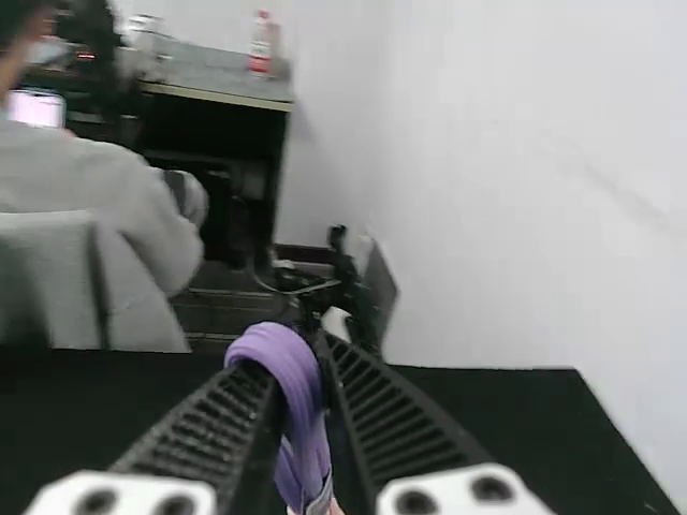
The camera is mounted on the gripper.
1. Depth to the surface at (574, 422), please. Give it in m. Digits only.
0.552
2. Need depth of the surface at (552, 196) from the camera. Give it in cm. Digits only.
71.6
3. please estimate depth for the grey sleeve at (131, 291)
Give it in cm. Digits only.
53.5
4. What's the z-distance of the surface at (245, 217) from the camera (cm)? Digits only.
200.3
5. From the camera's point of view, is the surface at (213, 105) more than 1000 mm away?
yes
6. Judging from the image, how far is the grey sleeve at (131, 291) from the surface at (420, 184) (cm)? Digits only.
84.8
